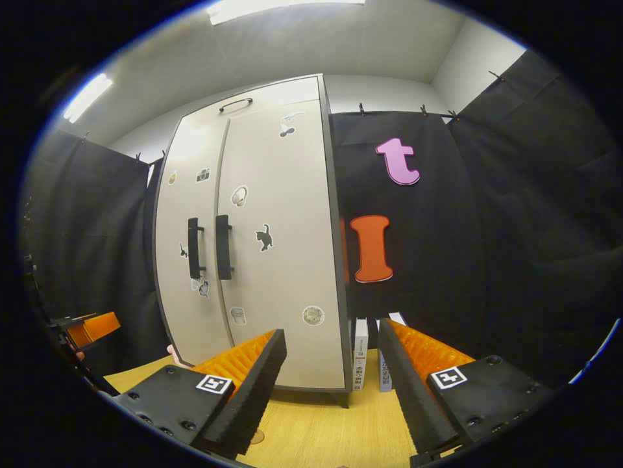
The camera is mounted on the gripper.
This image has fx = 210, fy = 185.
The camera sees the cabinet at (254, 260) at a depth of 44.0 cm.
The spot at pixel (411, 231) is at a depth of 81.2 cm.
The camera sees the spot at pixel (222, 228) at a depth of 44.2 cm.
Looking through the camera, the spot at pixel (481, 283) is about 71.0 cm away.
